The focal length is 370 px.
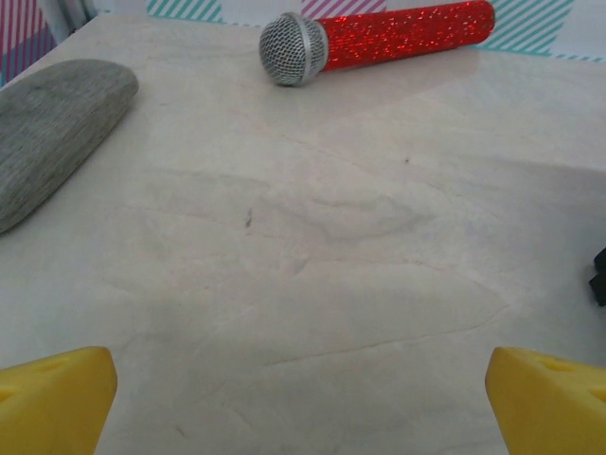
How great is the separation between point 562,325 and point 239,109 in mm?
241

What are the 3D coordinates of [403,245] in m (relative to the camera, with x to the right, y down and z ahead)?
(0.057, 0.009, 0.201)

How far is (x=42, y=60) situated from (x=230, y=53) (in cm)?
16.3

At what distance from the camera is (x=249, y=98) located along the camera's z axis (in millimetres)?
290

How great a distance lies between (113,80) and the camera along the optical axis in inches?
9.81

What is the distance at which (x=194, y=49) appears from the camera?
0.34 meters

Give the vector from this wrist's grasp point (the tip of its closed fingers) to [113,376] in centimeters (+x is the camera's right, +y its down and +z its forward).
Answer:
(-4.8, 0.2, 0.1)

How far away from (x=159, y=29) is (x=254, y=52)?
10.8cm

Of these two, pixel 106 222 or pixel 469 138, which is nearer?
pixel 106 222

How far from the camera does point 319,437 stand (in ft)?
0.46

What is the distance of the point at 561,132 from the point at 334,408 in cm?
26.6

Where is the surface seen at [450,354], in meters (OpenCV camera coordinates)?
(0.067, 0.055, 0.162)

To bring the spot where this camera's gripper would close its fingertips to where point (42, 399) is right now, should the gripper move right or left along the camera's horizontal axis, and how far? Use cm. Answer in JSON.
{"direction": "left", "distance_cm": 4.8}

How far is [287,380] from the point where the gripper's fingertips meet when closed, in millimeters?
66

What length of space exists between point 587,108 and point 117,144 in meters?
0.36

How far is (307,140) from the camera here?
0.843ft

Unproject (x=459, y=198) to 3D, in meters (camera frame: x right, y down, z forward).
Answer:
(0.099, -0.018, 0.226)

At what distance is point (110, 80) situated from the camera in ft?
0.81

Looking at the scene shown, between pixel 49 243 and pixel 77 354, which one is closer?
pixel 77 354

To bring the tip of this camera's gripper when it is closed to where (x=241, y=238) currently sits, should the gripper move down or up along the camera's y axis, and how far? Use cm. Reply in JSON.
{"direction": "up", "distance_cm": 3.0}

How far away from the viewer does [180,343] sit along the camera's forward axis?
0.528ft

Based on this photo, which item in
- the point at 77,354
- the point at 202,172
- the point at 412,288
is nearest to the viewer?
the point at 77,354

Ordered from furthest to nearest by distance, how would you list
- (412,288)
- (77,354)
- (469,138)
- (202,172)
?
(469,138) > (202,172) > (412,288) > (77,354)

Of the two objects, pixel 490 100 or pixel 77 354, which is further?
pixel 490 100

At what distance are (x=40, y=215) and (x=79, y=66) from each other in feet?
0.37

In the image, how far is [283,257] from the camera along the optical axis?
0.633 ft

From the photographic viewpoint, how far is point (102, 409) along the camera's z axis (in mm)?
89
